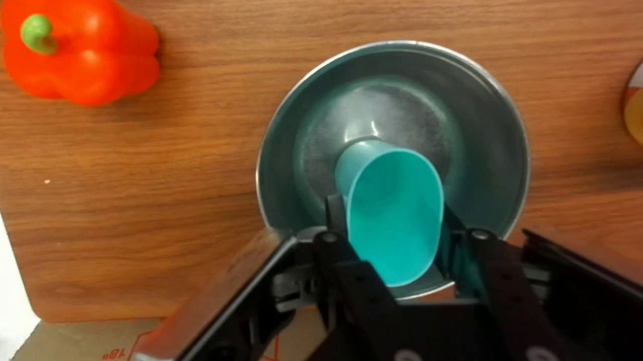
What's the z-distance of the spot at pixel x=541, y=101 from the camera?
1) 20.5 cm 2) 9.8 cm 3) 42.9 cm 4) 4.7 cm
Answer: 1
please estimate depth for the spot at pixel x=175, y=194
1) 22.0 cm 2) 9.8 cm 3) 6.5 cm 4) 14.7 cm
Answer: 1
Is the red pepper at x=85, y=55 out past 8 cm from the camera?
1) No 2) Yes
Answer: 2
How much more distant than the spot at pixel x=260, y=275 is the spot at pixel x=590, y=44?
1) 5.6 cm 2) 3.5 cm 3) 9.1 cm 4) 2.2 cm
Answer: 3
